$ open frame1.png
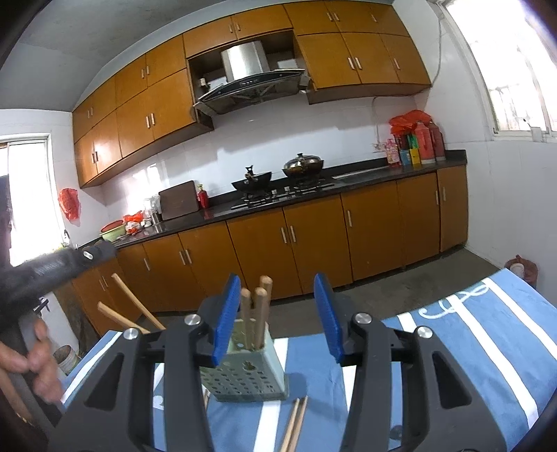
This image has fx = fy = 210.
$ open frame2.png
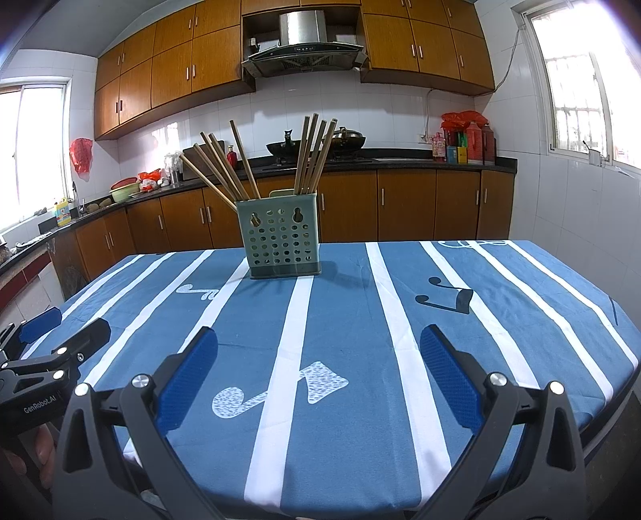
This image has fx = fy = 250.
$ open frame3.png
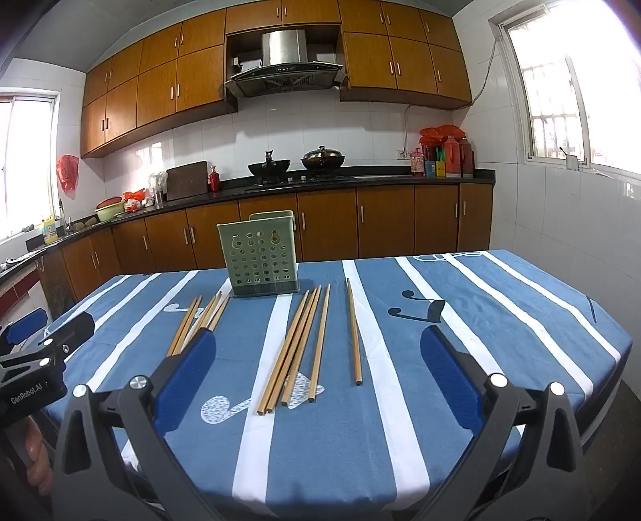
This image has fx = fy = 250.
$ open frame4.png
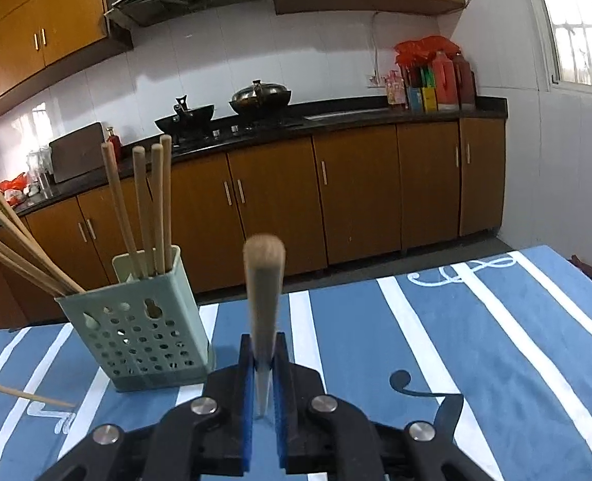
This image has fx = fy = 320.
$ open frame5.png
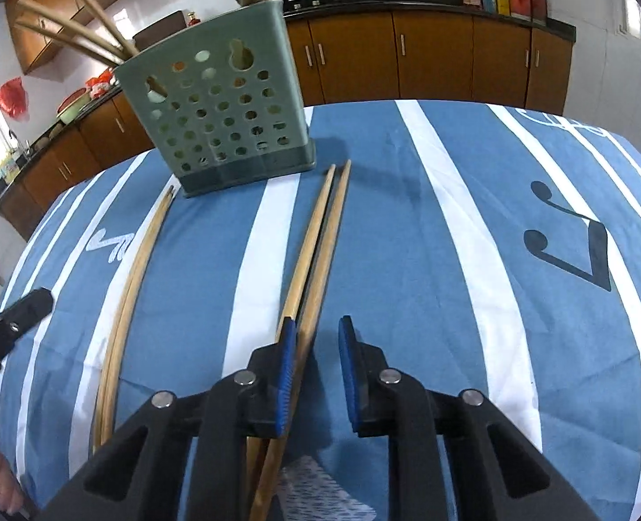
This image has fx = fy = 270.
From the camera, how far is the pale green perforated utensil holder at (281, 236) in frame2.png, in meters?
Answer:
0.40 metres
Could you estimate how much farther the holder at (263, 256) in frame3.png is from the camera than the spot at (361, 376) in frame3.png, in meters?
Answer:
0.18 metres
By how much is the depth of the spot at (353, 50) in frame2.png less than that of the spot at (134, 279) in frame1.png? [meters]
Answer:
0.33 metres
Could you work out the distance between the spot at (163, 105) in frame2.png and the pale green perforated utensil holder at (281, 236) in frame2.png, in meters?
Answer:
1.92 metres
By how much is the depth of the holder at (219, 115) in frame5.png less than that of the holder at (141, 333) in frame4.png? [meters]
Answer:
0.10 metres
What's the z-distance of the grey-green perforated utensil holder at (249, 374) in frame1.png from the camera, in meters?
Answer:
0.24 metres
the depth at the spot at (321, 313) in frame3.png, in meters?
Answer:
0.38 metres
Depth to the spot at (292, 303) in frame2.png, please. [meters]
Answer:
0.35 metres
